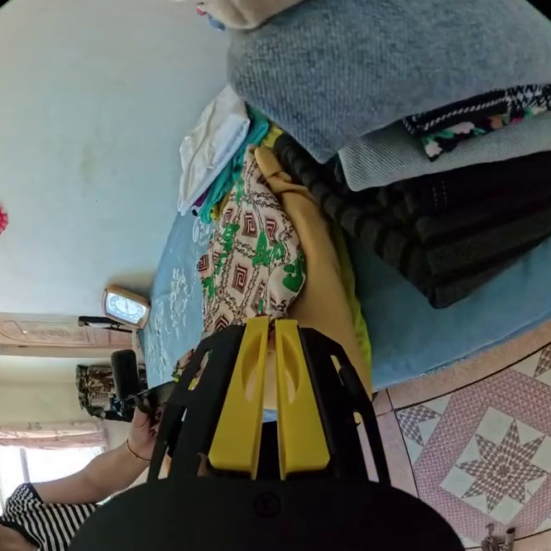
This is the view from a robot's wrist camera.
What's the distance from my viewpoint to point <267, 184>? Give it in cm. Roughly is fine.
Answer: 30 cm
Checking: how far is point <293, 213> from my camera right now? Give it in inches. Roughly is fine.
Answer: 10 in
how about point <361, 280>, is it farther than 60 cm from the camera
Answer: Nope
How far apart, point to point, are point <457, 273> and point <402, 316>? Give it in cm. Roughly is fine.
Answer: 10 cm
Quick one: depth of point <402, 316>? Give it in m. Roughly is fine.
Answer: 0.23 m
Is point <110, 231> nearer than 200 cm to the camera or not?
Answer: Yep
